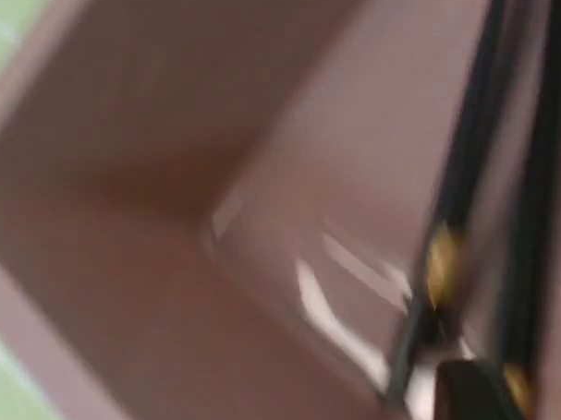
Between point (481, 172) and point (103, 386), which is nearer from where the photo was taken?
point (103, 386)

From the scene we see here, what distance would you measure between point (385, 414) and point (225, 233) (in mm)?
92

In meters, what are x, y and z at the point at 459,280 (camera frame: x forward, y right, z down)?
(0.260, 0.055, 0.022)

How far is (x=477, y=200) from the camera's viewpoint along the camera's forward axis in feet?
0.867

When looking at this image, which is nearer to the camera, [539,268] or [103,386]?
[103,386]

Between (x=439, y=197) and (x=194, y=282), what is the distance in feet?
0.279

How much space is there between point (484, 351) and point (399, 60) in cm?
10.3

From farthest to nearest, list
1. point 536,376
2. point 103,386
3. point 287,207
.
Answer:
1. point 287,207
2. point 536,376
3. point 103,386

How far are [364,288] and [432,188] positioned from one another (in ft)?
0.128

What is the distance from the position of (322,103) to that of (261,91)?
0.022 metres

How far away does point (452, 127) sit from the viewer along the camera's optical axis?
0.880 ft

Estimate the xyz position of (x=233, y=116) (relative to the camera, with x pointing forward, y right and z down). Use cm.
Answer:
(29.6, -1.7, -3.3)

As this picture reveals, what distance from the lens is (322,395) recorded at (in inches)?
9.88

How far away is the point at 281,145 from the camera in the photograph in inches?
11.99

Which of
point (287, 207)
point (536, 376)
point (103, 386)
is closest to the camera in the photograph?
point (103, 386)

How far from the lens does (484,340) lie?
252mm

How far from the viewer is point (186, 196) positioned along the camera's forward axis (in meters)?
0.305

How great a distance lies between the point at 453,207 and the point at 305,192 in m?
0.056

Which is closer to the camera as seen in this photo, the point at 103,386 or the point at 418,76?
the point at 103,386

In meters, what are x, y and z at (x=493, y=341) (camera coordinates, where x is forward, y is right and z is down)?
(0.247, 0.062, 0.039)

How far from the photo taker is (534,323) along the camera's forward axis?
0.807 feet

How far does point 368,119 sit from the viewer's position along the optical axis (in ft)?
0.951

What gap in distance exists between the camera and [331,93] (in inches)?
11.78
